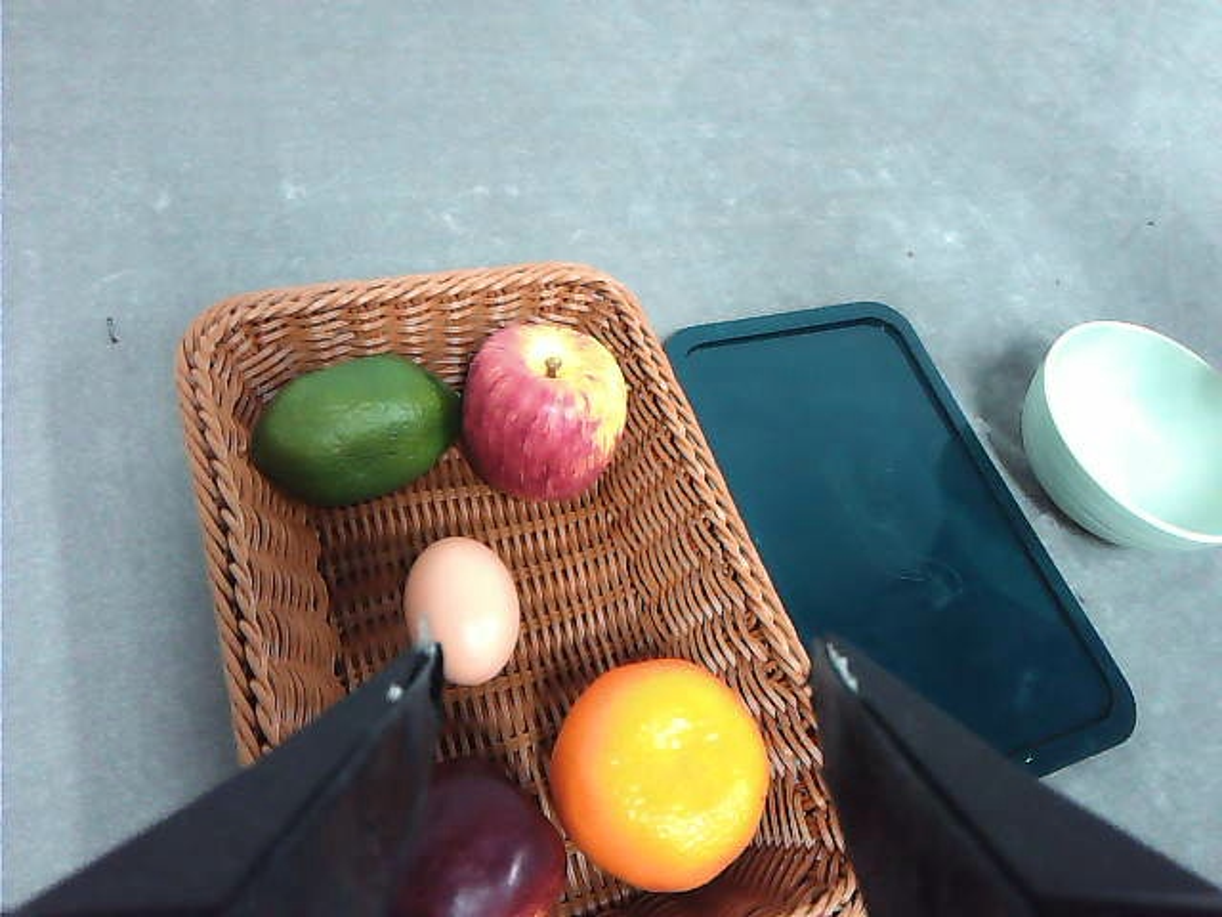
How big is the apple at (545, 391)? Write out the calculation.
Physical size ≈ 7.5 cm
Opposite edges: (538, 499), (550, 326)
Size in the image = √((550 − 538)² + (499 − 326)²) = 173 px
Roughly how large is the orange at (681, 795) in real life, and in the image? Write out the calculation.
Physical size ≈ 7.5 cm
Opposite edges: (581, 695), (739, 853)
Size in the image = √((739 − 581)² + (853 − 695)²) = 223 px
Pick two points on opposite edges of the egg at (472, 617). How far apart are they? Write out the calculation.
Physical size ≈ 5.3 cm
Opposite edges: (421, 554), (507, 660)
Size in the image = √((507 − 421)² + (660 − 554)²) = 136 px
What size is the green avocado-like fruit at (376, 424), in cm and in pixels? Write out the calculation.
Physical size ≈ 8.5 cm
Opposite edges: (255, 461), (460, 399)
Size in the image = √((460 − 255)² + (461 − 399)²) = 214 px
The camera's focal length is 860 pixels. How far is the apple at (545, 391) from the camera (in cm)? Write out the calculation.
Distance from the camera = focal length × physical size / size in the image = 860 × 7.5 / 173 = 37.3 cm
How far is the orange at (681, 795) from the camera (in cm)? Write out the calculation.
Distance from the camera = focal length × physical size / size in the image = 860 × 7.5 / 223 = 28.9 cm
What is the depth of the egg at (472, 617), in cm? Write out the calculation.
Distance from the camera = focal length × physical size / size in the image = 860 × 5.3 / 136 = 33.5 cm
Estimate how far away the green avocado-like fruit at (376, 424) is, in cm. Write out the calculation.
Distance from the camera = focal length × physical size / size in the image = 860 × 8.5 / 214 = 34.2 cm
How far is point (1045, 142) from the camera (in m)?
0.685
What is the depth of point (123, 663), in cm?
33.7
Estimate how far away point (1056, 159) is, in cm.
67.4
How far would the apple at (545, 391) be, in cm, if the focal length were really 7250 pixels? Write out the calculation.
Distance from the camera = focal length × physical size / size in the image = 7250 × 7.5 / 173 = 314.3 cm
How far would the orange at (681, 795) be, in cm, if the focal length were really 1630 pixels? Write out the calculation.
Distance from the camera = focal length × physical size / size in the image = 1630 × 7.5 / 223 = 54.8 cm
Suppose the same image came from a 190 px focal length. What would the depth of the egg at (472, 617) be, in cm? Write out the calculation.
Distance from the camera = focal length × physical size / size in the image = 190 × 5.3 / 136 = 7.4 cm
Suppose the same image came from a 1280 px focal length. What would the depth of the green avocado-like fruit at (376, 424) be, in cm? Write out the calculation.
Distance from the camera = focal length × physical size / size in the image = 1280 × 8.5 / 214 = 50.8 cm
